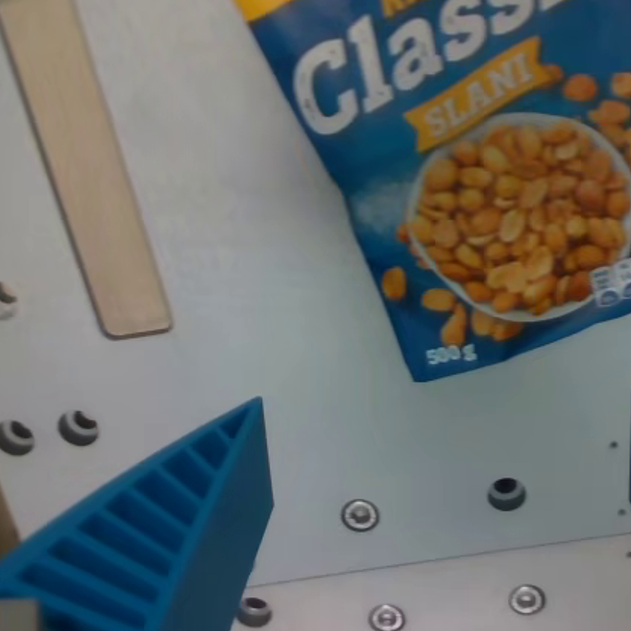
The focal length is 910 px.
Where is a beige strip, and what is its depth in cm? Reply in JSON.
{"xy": [38, 14], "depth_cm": 35.2}
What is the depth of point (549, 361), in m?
0.409
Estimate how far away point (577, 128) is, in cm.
33.1
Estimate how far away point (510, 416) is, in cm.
42.0
